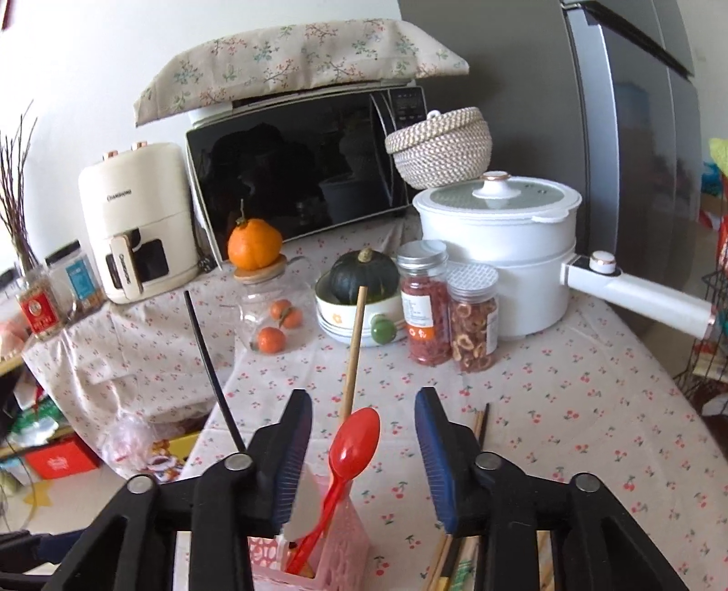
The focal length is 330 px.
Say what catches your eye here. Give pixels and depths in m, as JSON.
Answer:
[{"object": "red spoon", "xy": [346, 464], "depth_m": 0.166}]

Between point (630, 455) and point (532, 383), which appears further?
point (532, 383)

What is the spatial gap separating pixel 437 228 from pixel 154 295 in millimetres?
538

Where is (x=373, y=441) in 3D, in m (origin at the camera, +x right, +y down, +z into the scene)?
(0.004, 0.070, 0.167)

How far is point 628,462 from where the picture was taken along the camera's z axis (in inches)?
9.03

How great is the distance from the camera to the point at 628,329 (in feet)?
1.270

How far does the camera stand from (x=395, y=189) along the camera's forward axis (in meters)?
0.631

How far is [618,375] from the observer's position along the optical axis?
328mm

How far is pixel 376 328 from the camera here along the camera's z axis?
402 millimetres

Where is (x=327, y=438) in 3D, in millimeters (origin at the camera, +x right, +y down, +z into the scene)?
(-42, 144, 351)

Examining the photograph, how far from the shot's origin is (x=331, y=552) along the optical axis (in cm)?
15.2

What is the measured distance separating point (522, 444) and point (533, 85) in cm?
63.7

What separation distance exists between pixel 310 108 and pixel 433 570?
25.56 inches

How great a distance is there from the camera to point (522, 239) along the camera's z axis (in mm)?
349

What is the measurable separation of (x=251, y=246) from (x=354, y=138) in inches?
11.44

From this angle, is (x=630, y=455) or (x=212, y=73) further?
(x=212, y=73)

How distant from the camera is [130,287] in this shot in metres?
0.499

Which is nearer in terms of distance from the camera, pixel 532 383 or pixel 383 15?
pixel 532 383
